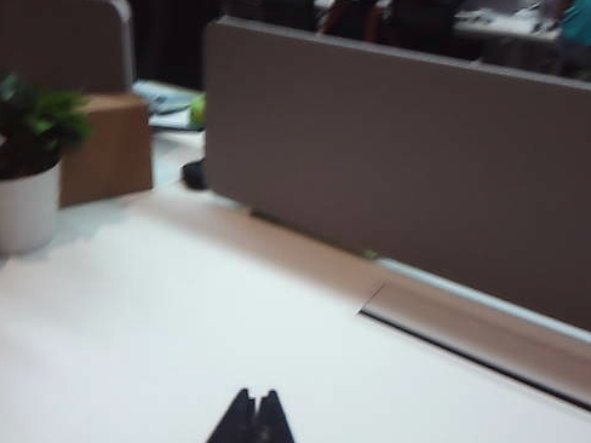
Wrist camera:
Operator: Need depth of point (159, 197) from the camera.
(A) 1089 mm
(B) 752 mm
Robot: A
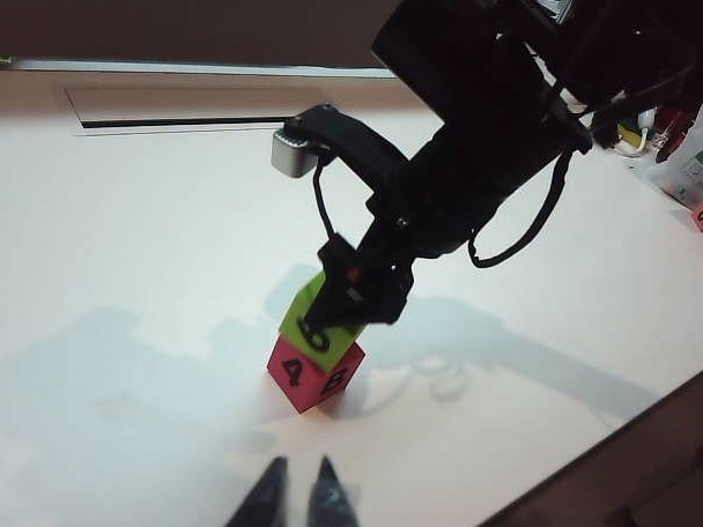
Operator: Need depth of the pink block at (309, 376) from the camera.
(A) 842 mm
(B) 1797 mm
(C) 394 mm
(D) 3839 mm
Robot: C
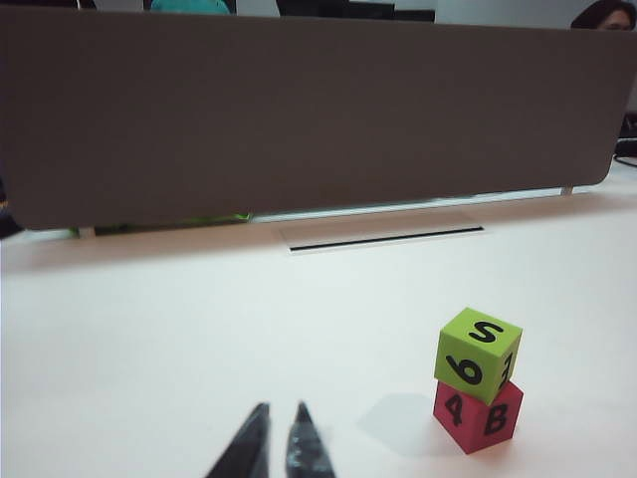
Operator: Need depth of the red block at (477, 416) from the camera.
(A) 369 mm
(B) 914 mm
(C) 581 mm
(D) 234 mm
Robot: A
